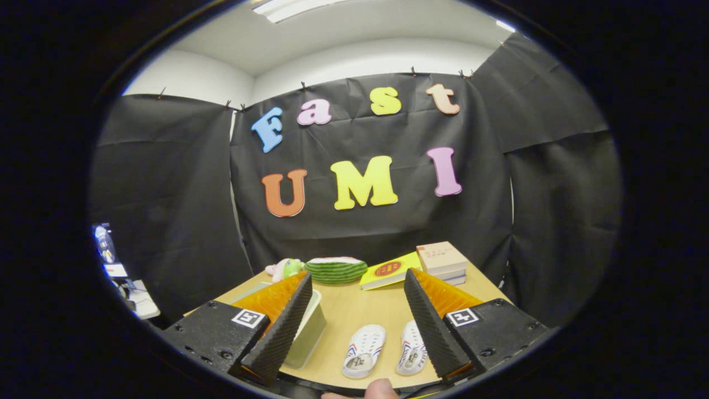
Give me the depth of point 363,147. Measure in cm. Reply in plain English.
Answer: 98.0 centimeters or so.
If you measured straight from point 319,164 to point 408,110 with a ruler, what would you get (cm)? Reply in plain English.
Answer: I'd say 65.4 centimeters.
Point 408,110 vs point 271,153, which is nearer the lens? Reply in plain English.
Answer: Should be point 408,110.
